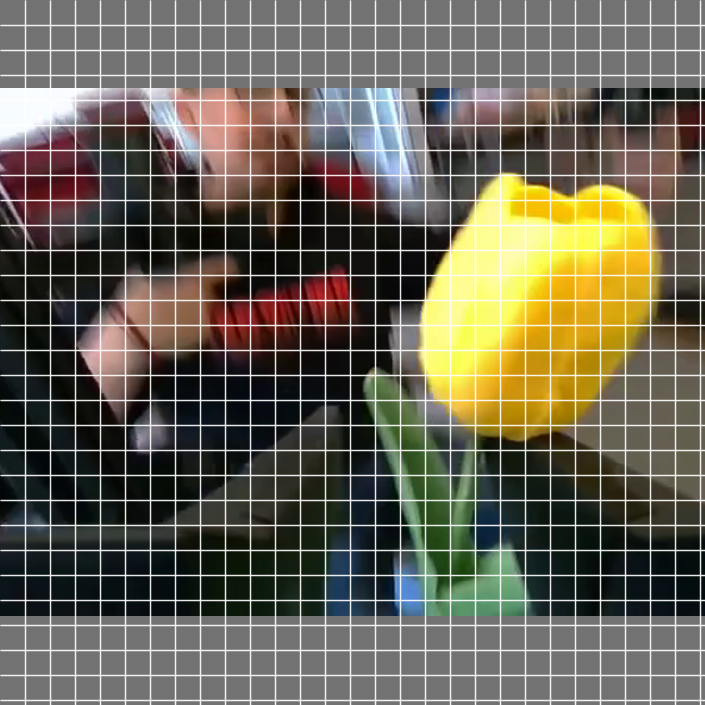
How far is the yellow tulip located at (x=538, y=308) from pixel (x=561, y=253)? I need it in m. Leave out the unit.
0.009
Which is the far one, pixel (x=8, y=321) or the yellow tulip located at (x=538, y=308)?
pixel (x=8, y=321)
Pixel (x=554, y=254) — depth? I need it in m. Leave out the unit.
0.067
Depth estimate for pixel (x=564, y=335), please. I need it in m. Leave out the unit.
0.072
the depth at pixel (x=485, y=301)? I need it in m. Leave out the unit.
0.074
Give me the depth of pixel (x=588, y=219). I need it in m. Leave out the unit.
0.071
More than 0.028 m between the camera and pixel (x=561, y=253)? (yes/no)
Yes
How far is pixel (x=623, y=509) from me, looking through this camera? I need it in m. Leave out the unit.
0.061
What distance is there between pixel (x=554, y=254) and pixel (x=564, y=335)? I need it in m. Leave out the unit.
0.013
